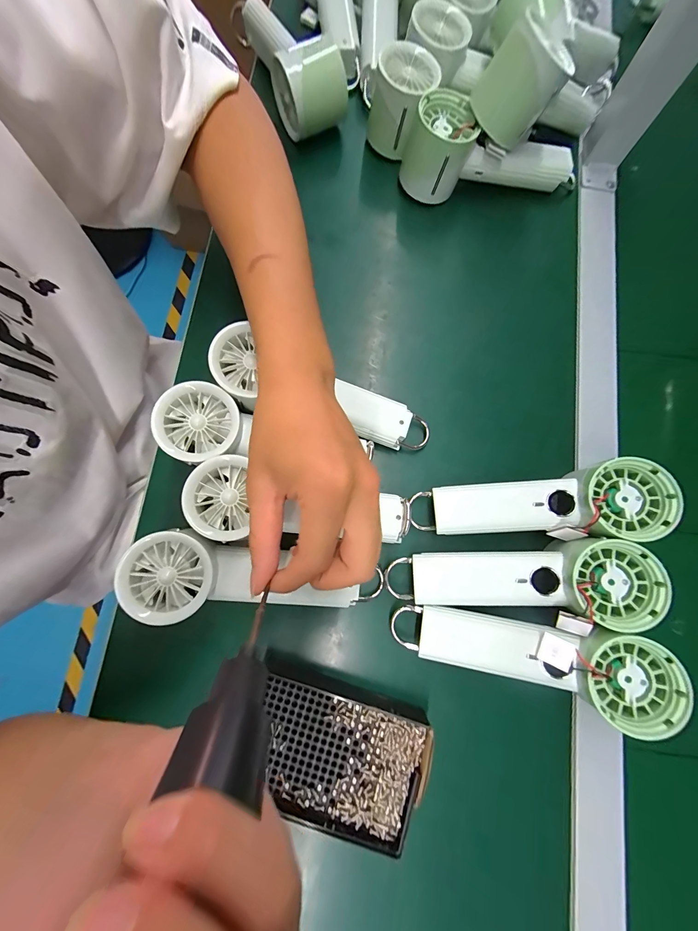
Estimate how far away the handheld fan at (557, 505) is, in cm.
27.1
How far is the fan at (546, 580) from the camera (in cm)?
26.3
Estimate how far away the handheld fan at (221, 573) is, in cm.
25.4
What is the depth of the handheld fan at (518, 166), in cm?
35.1
